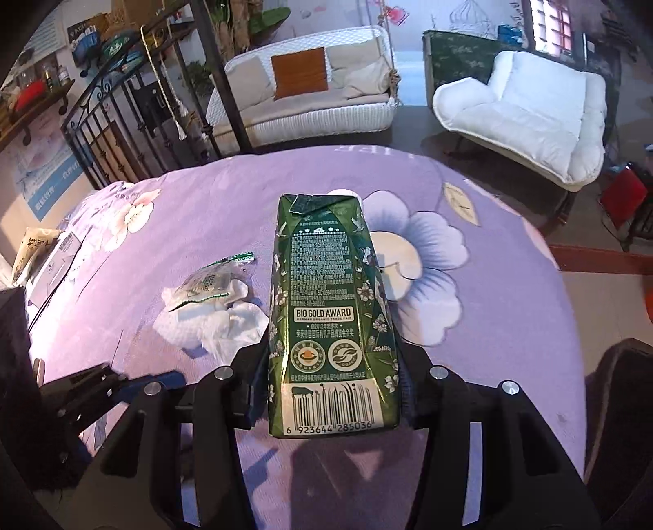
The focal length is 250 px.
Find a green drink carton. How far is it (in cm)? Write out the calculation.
Location: (333, 310)
Opposite edges: (270, 316), (390, 316)
Apparent size = 390 - 270 = 120 px
Real size ≈ 5.0 cm
Distance = focal length · real size / apparent size = 250 · 5.0 / 120 = 10.4 cm
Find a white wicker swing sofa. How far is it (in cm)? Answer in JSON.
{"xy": [302, 109], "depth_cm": 107.7}
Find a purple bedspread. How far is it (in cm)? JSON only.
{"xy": [469, 367], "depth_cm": 13.2}
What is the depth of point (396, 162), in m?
0.261
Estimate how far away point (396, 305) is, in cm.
17.1
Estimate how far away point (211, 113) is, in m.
1.253
